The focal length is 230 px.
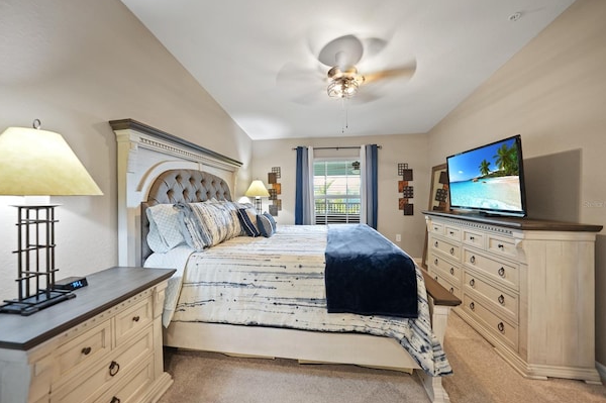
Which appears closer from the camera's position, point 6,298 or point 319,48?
point 6,298

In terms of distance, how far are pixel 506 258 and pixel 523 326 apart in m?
0.47

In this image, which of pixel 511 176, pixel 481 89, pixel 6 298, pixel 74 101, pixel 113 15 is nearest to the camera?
pixel 6 298

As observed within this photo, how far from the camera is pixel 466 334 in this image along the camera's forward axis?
2027 millimetres

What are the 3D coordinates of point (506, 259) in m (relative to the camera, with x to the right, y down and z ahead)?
(1.55, 0.44, 1.79)

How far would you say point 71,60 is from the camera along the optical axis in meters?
1.27

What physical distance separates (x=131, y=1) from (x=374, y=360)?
115 inches

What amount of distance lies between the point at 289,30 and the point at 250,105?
1.44 metres

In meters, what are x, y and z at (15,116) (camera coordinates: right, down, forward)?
(-1.36, -0.40, 1.03)

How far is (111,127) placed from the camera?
1.52 m

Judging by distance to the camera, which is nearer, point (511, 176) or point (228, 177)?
point (511, 176)

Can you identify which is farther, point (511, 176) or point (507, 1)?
point (511, 176)

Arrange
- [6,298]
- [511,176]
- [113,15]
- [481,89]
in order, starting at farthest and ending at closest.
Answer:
[481,89], [511,176], [113,15], [6,298]

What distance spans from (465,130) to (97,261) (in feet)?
13.4

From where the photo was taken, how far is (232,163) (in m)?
3.26

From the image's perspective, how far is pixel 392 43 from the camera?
195 centimetres

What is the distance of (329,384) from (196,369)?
0.91m

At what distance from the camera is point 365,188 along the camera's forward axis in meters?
4.48

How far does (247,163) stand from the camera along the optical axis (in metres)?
4.39

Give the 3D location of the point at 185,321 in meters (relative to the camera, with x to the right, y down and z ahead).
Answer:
(-0.84, 0.86, 1.58)

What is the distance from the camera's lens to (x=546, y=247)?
159 centimetres

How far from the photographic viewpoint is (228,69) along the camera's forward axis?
7.53 feet

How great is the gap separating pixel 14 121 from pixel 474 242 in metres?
3.25
